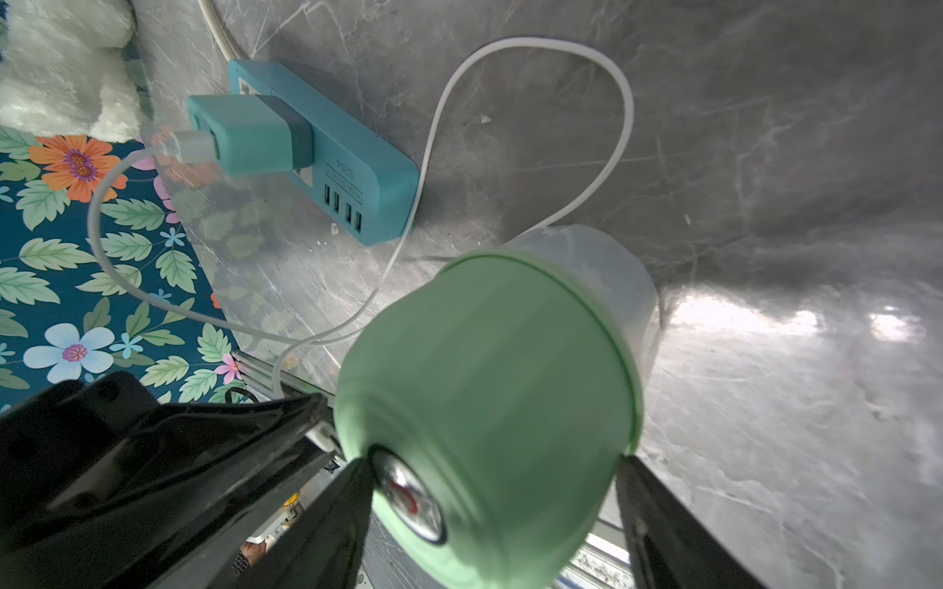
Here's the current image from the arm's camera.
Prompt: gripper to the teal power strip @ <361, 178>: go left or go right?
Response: left

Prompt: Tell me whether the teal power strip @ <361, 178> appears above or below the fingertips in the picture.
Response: above

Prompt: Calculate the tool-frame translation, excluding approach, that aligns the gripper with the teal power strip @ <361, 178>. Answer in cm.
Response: left by 7.0 cm, then up by 5.7 cm

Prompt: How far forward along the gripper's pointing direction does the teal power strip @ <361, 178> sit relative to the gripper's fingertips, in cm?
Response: 12.3 cm

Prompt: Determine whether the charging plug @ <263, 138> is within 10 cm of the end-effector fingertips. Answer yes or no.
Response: no

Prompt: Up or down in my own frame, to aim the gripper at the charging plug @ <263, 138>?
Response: up

